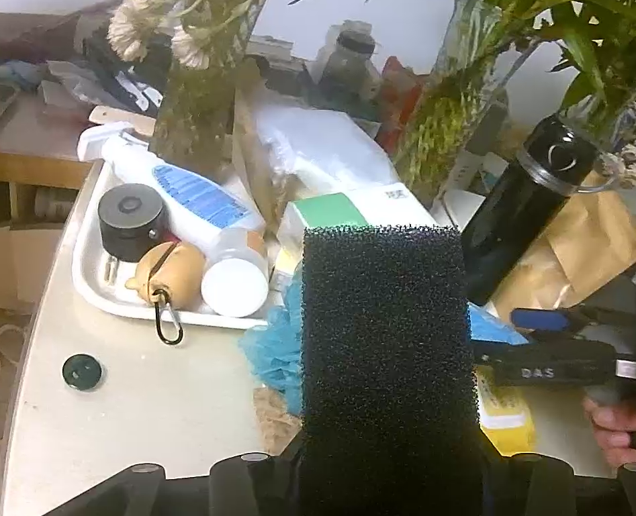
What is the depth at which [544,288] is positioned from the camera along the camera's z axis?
1.627ft

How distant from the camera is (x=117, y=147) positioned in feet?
1.58

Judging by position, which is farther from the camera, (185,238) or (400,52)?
(400,52)

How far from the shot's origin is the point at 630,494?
69mm

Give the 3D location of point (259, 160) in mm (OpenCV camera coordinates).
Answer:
(-58, -95, 478)

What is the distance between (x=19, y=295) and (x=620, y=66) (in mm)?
1001

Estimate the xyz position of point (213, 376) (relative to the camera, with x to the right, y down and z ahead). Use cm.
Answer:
(-8.2, 8.9, 37.2)

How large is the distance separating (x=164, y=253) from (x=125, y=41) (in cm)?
20.9

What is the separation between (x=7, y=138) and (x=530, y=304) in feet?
2.46

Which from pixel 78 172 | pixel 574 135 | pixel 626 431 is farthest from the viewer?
pixel 78 172

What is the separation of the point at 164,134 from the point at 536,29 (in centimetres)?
38.2

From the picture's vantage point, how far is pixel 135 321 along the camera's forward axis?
385 millimetres

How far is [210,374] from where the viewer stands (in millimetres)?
372

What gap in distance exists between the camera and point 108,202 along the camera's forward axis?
409mm

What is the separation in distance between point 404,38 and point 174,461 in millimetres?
915

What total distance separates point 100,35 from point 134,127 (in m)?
0.26

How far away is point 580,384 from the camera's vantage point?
301mm

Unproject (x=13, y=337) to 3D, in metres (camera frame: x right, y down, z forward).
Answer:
(-0.563, 0.124, 0.780)

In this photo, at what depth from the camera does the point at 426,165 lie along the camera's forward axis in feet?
1.74

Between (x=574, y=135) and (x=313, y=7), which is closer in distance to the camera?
(x=574, y=135)

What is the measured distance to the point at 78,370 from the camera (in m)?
0.33

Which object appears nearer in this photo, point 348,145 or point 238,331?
point 238,331

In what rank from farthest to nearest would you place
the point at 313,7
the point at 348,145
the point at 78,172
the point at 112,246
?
the point at 313,7, the point at 78,172, the point at 348,145, the point at 112,246
